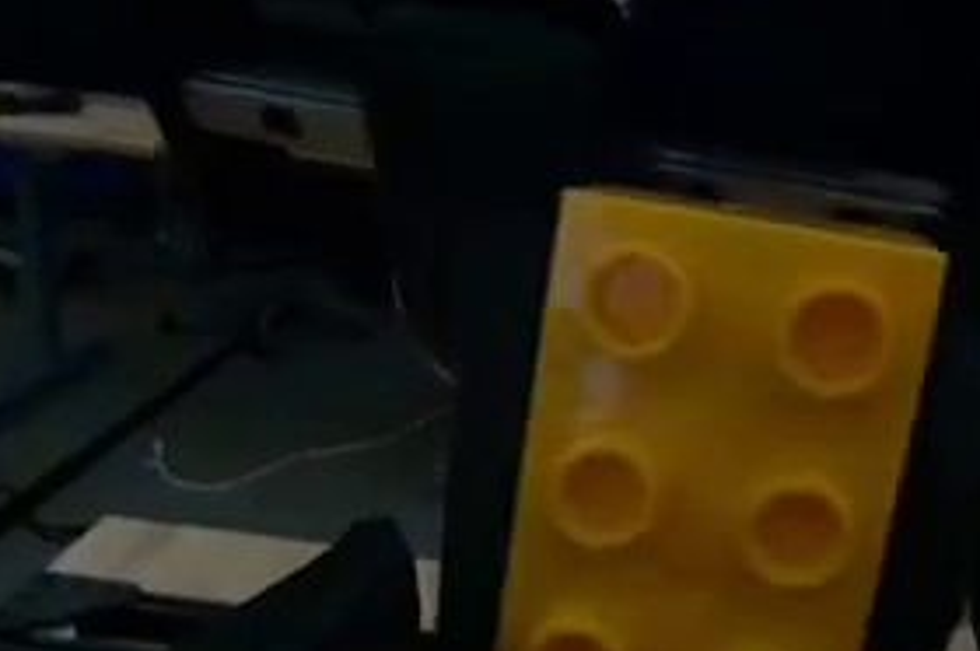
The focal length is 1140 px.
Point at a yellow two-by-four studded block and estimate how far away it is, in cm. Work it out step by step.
Position in the image: (705, 537)
Endpoints: (511, 531), (874, 589)
Size in the image = √((874 − 511)² + (589 − 531)²) = 368 px
True size ≈ 3.1 cm
Depth = focal length × true size ÷ size in the image = 1140 × 3.1 ÷ 368 = 9.6 cm
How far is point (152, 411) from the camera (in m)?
2.90
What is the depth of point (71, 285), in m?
3.65
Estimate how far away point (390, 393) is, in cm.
314.5
